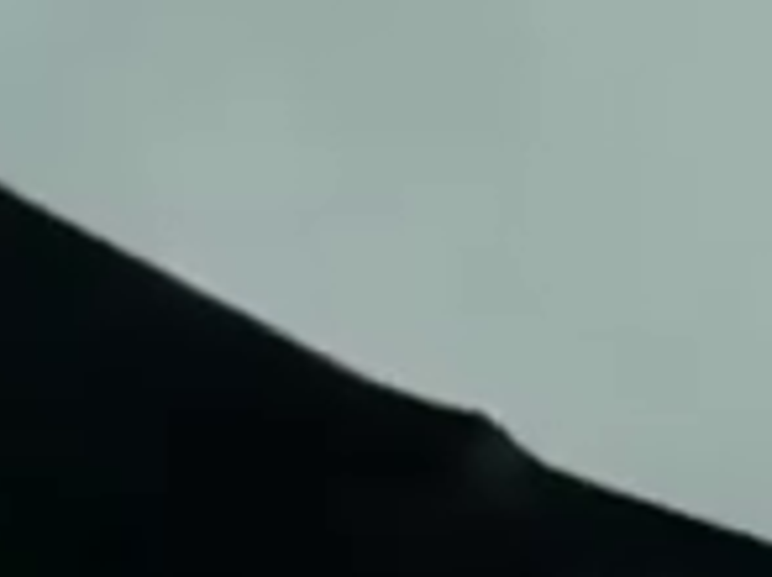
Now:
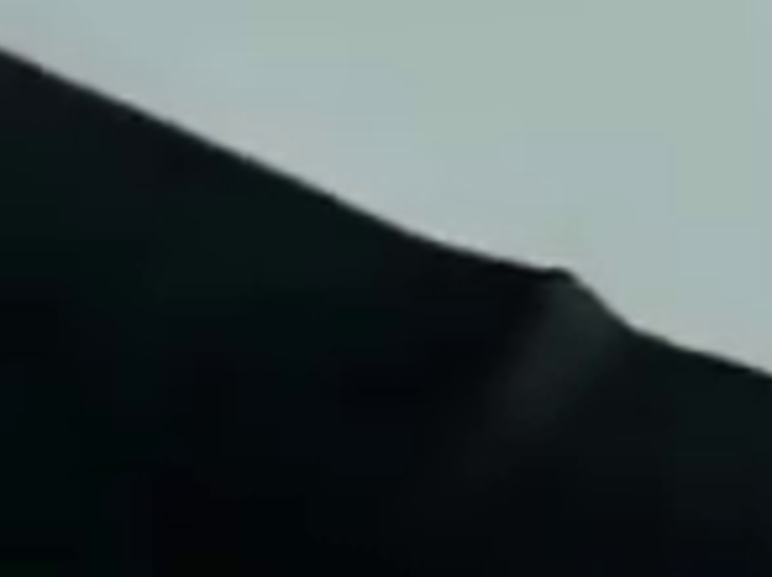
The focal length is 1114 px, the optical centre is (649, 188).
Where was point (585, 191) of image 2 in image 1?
[504, 342]
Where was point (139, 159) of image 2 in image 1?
[124, 294]
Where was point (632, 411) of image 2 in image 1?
[536, 528]
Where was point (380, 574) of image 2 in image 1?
out of view
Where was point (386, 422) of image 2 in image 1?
[335, 530]
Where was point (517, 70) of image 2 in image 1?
[450, 231]
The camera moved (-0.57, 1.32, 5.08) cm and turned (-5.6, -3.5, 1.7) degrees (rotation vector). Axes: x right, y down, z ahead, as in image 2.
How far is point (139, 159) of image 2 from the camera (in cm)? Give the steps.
In image 1: (124, 294)
Lens distortion: too large to triangulate
Estimated depth ~ 26.8 cm
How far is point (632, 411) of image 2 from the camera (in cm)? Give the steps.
In image 1: (536, 528)
Lens distortion: too large to triangulate
Estimated depth ~ 21.5 cm
